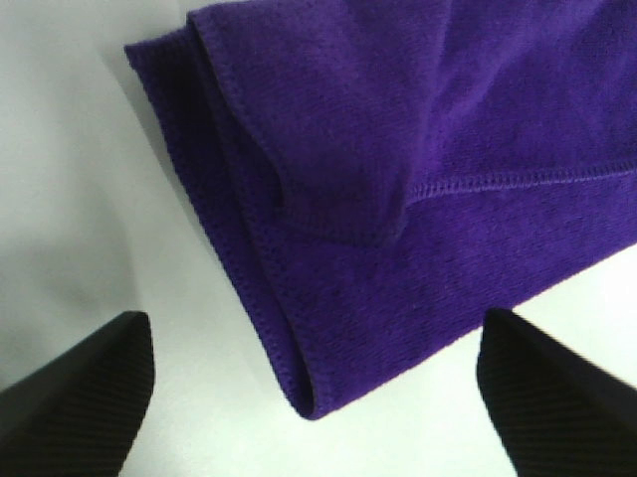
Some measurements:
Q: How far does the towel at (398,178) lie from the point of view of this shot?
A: 148 mm
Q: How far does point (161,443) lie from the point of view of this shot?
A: 152 mm
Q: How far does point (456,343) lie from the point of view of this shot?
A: 189 mm
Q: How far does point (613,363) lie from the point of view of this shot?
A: 220 mm
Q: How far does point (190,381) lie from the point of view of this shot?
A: 154 mm
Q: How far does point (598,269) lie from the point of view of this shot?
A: 211 mm
